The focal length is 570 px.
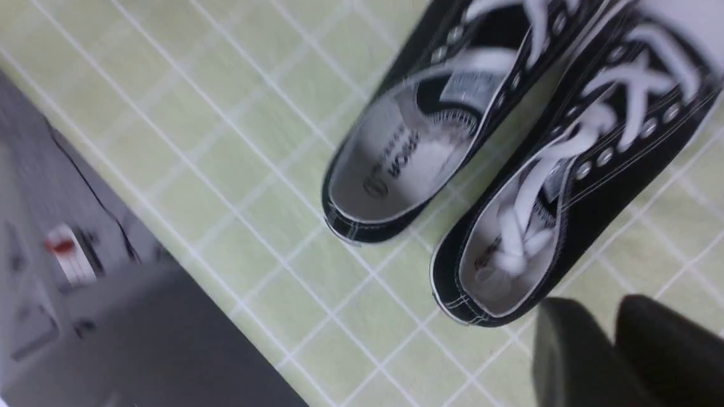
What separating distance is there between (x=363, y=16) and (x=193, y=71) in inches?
4.79

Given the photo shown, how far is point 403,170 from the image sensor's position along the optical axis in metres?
0.328

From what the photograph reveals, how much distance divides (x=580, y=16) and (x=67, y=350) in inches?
16.00

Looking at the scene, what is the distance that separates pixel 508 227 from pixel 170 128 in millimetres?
233

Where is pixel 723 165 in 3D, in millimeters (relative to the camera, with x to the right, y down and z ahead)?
(242, -26, 388)

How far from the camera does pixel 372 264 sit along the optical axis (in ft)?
1.276

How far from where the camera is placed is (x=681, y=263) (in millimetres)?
387

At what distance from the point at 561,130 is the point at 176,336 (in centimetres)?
29.4

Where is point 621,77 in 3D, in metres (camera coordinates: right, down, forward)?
(0.149, -0.072, 0.331)

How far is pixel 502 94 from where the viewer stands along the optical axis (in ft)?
1.034

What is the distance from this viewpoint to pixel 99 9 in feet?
1.281

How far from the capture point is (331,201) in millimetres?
315

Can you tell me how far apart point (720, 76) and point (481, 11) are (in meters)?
0.150

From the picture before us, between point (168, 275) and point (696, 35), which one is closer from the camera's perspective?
point (696, 35)

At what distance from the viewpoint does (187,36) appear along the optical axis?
0.390m

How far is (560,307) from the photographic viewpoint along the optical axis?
0.366 ft

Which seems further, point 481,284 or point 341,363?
point 341,363

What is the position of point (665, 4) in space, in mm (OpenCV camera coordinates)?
(181, -119, 345)

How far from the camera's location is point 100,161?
15.40 inches

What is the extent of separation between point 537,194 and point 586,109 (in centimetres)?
5.7

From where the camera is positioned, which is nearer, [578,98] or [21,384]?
[578,98]
